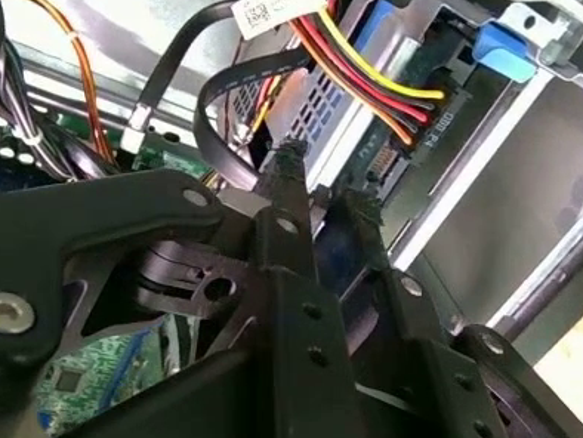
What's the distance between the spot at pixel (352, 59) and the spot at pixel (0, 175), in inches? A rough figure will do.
8 in

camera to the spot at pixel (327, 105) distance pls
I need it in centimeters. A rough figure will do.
20 cm

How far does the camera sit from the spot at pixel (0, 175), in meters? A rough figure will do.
0.28 m

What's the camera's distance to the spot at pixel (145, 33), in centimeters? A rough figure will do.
29 cm

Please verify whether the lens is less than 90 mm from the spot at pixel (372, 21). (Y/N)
N

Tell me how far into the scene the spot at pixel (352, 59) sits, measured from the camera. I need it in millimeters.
162 mm

